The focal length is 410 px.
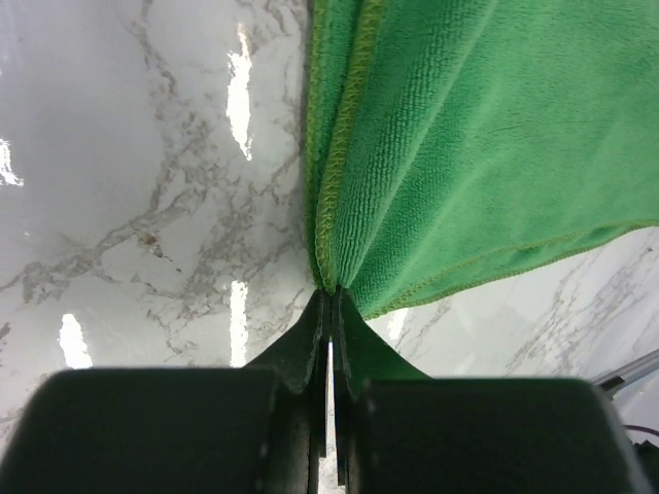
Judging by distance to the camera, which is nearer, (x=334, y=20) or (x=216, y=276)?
(x=334, y=20)

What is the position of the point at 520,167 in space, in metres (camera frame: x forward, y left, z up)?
(0.174, -0.080, 0.035)

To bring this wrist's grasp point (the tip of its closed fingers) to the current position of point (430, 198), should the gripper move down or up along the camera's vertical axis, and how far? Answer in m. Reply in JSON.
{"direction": "up", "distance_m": 0.037}

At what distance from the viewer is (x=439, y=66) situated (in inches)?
4.63

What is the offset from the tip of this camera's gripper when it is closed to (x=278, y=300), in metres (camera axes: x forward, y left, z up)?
(0.011, 0.021, -0.002)

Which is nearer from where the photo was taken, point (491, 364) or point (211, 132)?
point (211, 132)

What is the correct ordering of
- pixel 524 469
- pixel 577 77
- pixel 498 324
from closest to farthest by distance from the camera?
1. pixel 524 469
2. pixel 577 77
3. pixel 498 324

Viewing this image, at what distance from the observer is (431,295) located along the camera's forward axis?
0.20 meters

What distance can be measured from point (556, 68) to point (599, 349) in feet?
1.28

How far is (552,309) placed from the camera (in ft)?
0.99

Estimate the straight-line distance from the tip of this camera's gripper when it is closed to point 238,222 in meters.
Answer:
0.04

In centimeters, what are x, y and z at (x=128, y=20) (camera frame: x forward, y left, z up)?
(8.8, 4.6, 5.1)

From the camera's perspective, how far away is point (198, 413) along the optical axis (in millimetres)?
32

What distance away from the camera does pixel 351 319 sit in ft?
0.36

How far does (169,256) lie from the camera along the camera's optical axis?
127 mm

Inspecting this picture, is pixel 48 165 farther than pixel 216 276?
No

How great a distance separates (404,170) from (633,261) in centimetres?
29.4

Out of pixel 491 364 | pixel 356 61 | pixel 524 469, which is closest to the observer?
pixel 524 469

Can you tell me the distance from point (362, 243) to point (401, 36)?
0.07 m

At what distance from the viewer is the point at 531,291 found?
26.7cm

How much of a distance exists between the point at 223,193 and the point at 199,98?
0.096 feet

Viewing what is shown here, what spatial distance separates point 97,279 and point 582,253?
280mm

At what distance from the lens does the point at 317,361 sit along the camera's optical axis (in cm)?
8.5

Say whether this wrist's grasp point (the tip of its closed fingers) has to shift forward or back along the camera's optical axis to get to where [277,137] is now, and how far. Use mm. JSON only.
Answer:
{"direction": "back", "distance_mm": 29}

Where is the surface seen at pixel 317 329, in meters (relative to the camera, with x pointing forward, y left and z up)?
(0.103, 0.005, -0.021)

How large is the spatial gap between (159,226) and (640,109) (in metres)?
0.22

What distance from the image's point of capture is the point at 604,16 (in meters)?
0.15
